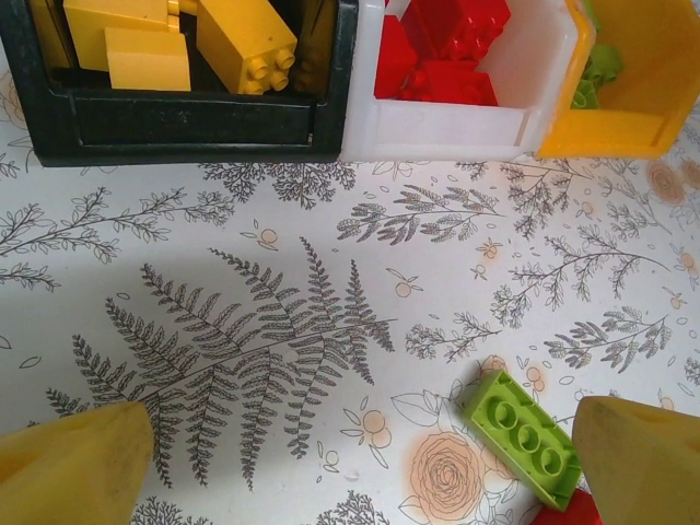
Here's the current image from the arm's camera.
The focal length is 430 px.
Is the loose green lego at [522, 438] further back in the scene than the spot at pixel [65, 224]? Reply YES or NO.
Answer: YES
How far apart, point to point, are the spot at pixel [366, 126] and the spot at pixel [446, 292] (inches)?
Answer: 3.8
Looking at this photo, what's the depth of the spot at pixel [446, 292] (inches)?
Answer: 9.1
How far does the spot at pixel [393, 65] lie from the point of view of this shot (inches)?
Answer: 8.9
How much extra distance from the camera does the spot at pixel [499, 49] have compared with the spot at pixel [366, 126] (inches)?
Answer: 2.1
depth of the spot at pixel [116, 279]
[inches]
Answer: 7.0
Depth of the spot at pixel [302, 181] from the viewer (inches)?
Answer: 8.7
